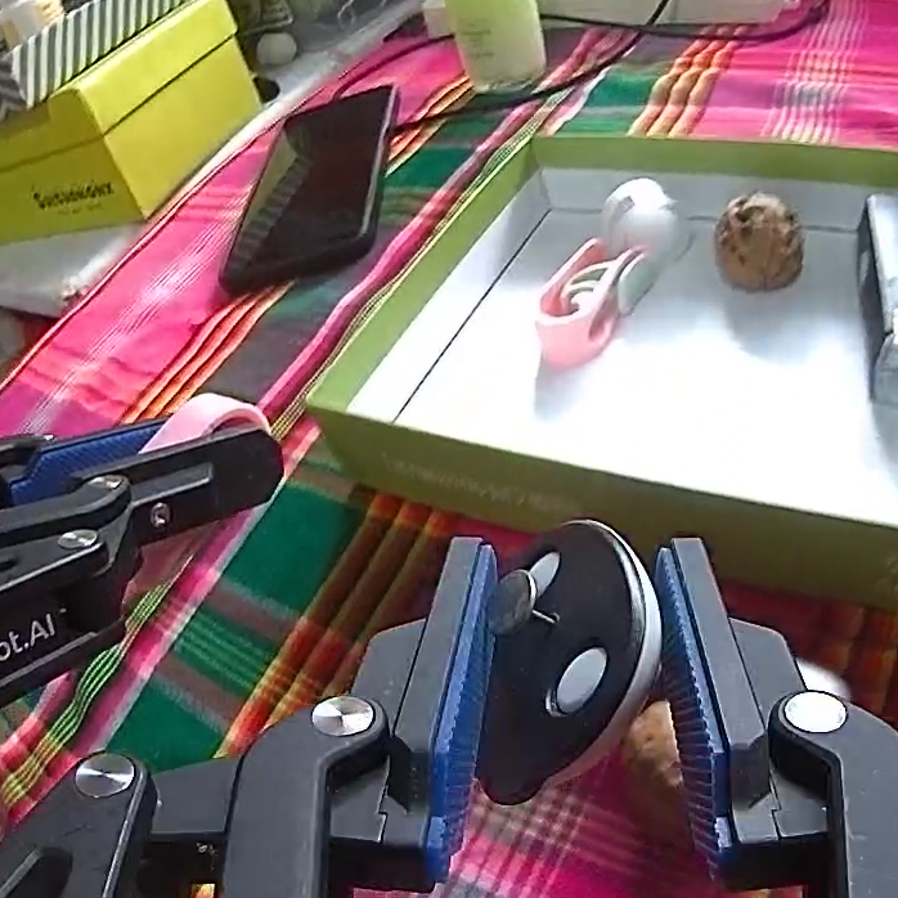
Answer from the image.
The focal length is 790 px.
> To put the brown walnut where the round black-and-grey disc is, should it go right or left in the photo?
left
> On the screen, to get to the white round cap at (643, 216), which vertical direction does the round black-and-grey disc need to take?
up
> Depth relative to the camera, the round black-and-grey disc vs the brown walnut: closer or farther?
closer
> Is the white round cap at (643, 216) supposed to come closer to the camera or go farther from the camera to get to the round black-and-grey disc?
closer
> What vertical direction in the picture is the round black-and-grey disc from the brown walnut, up or down?
down
> Centring the white round cap at (643, 216) horizontally in the frame: does it need to travel right or left?
left
> Is the measured width of the brown walnut above 50 millimetres?
no
